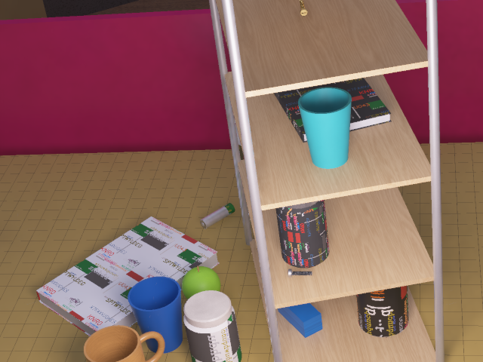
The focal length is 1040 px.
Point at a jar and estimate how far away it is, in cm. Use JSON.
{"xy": [211, 328], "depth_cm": 143.9}
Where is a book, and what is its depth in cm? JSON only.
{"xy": [118, 271], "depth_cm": 168.5}
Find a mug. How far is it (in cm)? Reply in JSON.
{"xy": [121, 345], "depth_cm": 150.1}
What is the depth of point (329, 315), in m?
1.559
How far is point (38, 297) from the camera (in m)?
1.677
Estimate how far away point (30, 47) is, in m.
2.035
